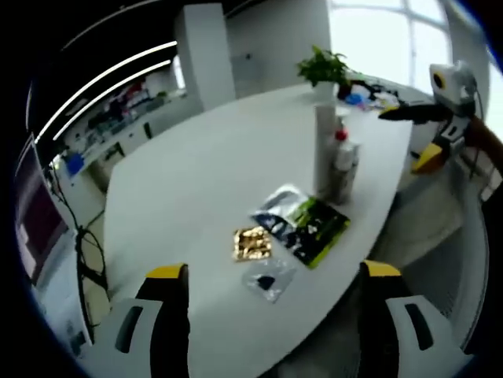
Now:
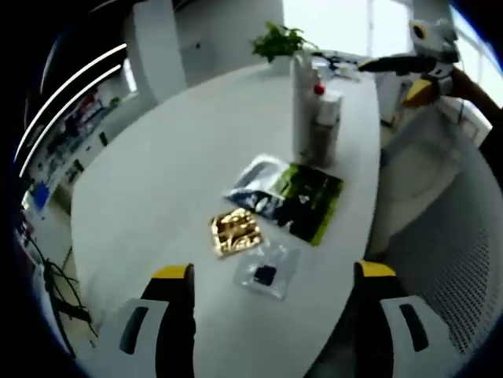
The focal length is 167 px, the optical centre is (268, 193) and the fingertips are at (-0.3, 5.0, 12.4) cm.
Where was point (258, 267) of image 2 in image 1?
[262, 275]
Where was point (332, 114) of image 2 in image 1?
[348, 161]
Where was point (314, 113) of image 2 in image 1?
[333, 159]
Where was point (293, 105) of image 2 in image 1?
[315, 147]
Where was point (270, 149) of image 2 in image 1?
[296, 179]
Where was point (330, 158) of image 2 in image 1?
[345, 196]
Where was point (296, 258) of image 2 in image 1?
[293, 275]
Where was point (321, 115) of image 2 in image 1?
[338, 161]
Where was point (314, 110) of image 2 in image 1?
[333, 156]
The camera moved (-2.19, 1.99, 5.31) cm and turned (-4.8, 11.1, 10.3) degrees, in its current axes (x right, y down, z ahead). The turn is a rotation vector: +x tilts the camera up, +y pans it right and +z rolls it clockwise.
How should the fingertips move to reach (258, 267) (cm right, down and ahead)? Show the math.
Match in image 1: (262, 275)
Lens distortion: too large to triangulate
Estimated depth ≈ 18.1 cm
Right of the camera ≈ -1.1 cm
Down from the camera ≈ 8.5 cm
From the fingertips = (right, down, depth) - fingertips = (-1.1, 8.5, 18.1) - (-0.3, 5.0, 12.4) = (-0.8, 3.5, 5.7) cm
Between the fingers? no
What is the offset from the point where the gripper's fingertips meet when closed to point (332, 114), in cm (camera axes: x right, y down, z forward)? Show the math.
Match in image 1: (348, 161)
Lens distortion: noticeable, but triangulation still works here
With the camera's turn undone = (348, 161) rotated by (4.8, -11.1, -10.3) degrees = (305, 138)
Parallax in x = 305 - 332 = -27 px
Pixels from centre = 305 - 268 = 37 px
Depth = (focal length · move right - pixels from centre · move ahead) / parallax = (167 · (-2.19) - 37 · 5.31) / (-27) = (-365.73 - 196.47) / (-27) = -562.2 / (-27) = 20.8 cm
Right of the camera ≈ 9.3 cm
Down from the camera ≈ -11.3 cm
From the fingertips = (right, down, depth) - fingertips = (9.3, -11.3, 20.8) - (-0.3, 5.0, 12.4) = (9.6, -16.3, 8.4) cm
Between the fingers? no
